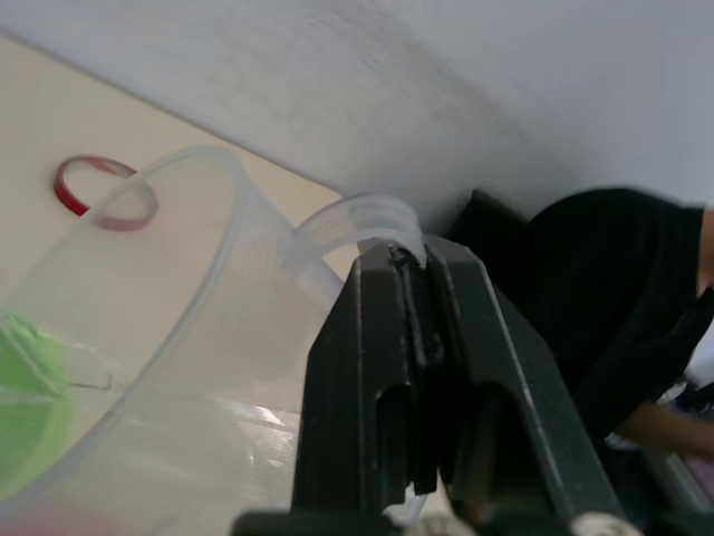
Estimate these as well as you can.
The range from the camera to the point at (137,91) is 513 mm.
Along the camera's viewing axis, the point at (540,356) is 74 mm out.
In this image, the depth of the point at (286,170) is roughly 676 mm.
When the point at (694,268) and the point at (151,19) are compared by camera distance, the farther is the point at (694,268).
A string stretched from the point at (151,19) to the point at (137,91) would measure 84 mm.
Between the point at (134,22) and the point at (264,69), the more distant from the lens is the point at (264,69).
The distance from the point at (286,170) to the point at (264,69) is 163 mm.
